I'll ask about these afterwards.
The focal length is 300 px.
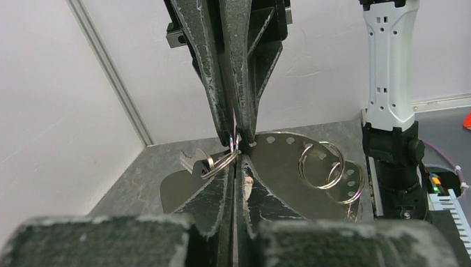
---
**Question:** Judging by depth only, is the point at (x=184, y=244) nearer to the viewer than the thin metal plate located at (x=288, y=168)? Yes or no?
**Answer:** Yes

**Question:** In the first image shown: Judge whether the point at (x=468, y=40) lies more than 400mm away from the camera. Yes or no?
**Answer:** Yes

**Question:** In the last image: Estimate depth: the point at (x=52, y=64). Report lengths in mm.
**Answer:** Approx. 799mm

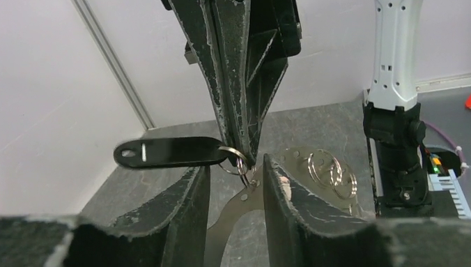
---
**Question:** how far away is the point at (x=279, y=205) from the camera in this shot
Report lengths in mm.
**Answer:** Approx. 92mm

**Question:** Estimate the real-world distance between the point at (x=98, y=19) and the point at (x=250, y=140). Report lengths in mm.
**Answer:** Approx. 931mm

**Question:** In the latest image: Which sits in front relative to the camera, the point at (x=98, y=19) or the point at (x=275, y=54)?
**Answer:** The point at (x=275, y=54)

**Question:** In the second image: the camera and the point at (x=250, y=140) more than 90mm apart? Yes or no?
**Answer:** Yes

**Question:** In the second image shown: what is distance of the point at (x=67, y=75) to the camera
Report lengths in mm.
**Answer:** Approx. 826mm

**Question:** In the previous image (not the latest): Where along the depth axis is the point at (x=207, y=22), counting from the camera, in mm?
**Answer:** Approx. 128mm

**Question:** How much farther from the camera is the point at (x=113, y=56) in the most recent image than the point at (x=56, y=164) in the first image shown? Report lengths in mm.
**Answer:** 177mm

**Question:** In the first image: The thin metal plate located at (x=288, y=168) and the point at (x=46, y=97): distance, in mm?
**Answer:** Approx. 806mm

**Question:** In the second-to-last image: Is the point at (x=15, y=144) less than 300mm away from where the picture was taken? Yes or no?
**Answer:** No

